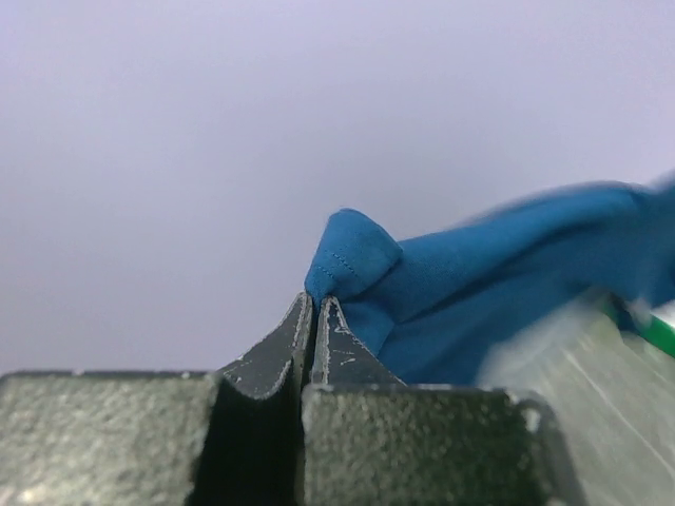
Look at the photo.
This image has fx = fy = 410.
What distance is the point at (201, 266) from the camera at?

~44.9 centimetres

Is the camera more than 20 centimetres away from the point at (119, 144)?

yes

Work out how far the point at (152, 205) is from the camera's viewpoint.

~40.1 centimetres

